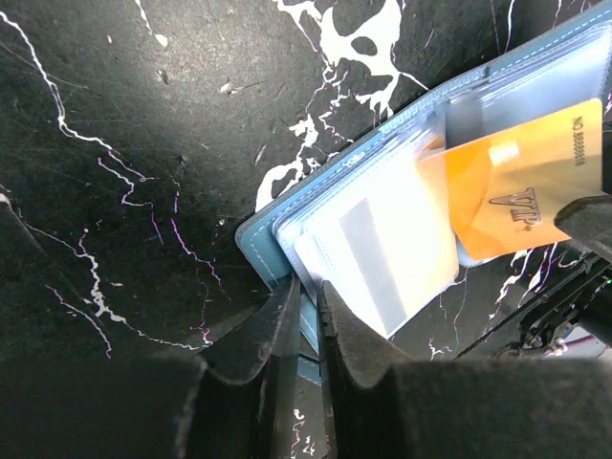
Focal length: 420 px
Query: The orange-gold credit card located at (x=526, y=169) — left of the gripper or not?
[A] Yes
[B] No
Result: B
Query: Along the tool's pointing axis, how far past the tip is the orange-gold credit card located at (x=526, y=169)?
Result: 2.6 cm
